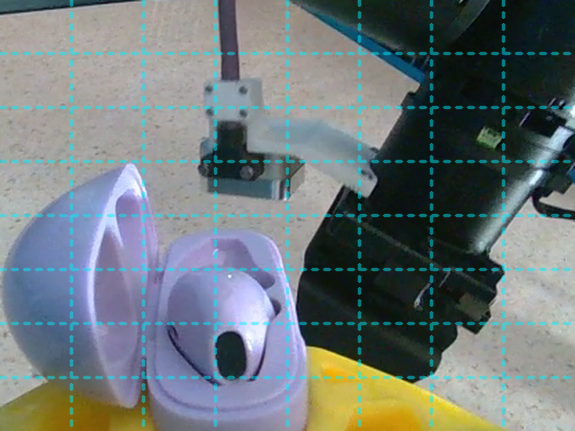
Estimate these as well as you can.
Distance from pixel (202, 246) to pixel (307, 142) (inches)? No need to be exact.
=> 5
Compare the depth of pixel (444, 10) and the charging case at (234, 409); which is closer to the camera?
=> charging case at (234, 409)
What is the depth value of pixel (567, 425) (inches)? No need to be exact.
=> 16
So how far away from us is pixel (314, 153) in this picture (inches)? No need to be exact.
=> 8
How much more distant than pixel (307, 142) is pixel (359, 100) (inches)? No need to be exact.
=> 19
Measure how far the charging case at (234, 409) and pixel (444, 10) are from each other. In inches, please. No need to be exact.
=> 6
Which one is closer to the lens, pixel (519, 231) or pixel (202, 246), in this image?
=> pixel (202, 246)
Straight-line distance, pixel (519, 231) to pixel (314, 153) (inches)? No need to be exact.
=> 17
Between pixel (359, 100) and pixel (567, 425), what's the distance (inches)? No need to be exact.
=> 16
